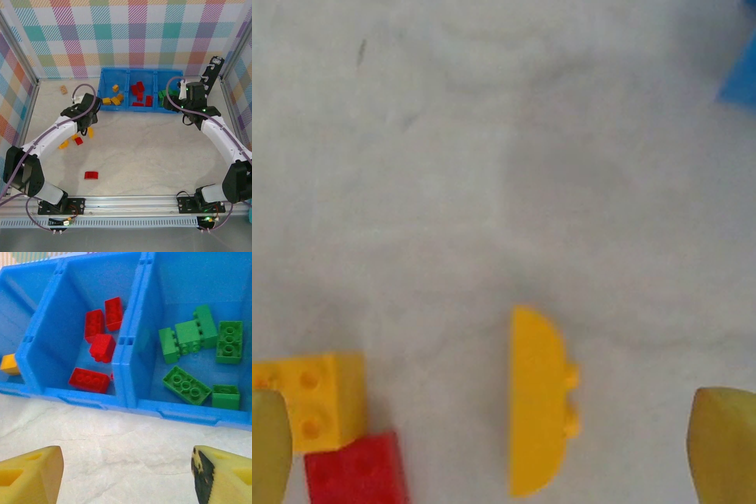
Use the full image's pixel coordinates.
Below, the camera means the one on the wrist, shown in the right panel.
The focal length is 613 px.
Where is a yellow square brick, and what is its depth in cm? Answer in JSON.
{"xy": [313, 396], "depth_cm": 20.7}
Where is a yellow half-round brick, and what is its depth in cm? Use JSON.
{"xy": [539, 400], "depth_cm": 20.8}
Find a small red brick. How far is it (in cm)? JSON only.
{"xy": [356, 486], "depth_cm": 21.7}
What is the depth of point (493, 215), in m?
0.258
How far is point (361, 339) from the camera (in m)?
0.249
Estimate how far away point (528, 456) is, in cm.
20.3
